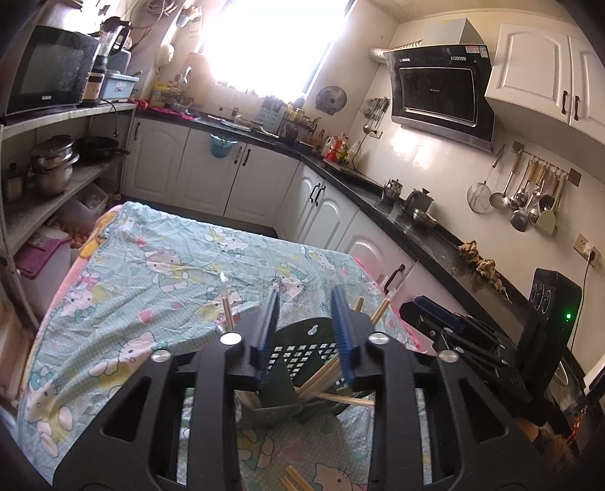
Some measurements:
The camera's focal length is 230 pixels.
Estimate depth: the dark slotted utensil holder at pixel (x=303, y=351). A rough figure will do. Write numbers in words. two hundred sixty-one millimetres
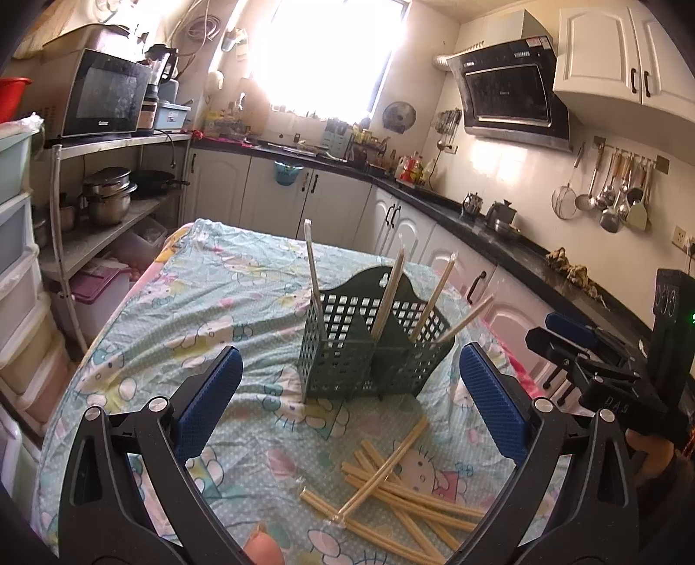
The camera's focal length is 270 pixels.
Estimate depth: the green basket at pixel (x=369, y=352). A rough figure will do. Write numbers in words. two hundred eighty-four millimetres
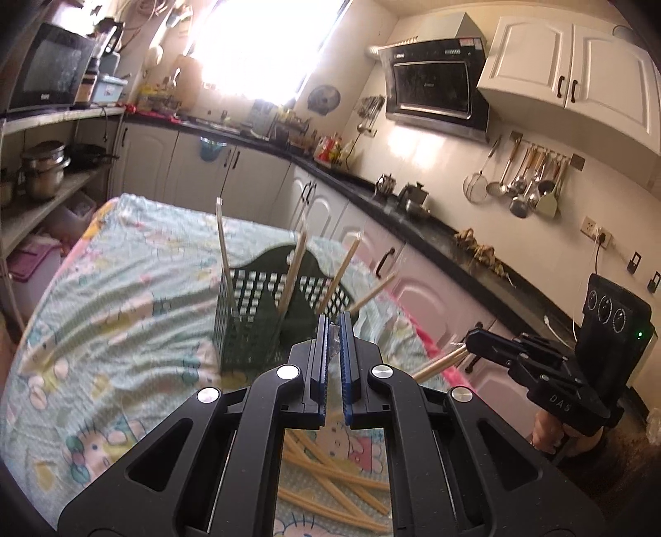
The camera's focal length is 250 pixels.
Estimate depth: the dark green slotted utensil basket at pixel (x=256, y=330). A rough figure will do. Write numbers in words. two hundred seventy-three millimetres
